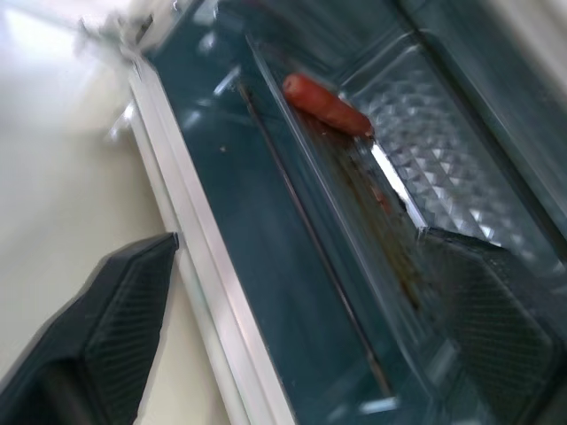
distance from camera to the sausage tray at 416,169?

Seen from the camera, the sausage tray at 416,169 lies at a depth of 332 mm.

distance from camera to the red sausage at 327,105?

Seen from the camera, the red sausage at 327,105 lies at a depth of 257 mm.

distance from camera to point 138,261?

Seen from the camera, point 138,261 lies at a depth of 75 mm.

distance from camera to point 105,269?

Seen from the camera, point 105,269 lies at a depth of 76 mm.

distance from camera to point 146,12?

Seen from the camera, point 146,12 lies at a depth of 190 mm.

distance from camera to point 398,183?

Seen from the camera, point 398,183 lies at a depth of 336 mm.

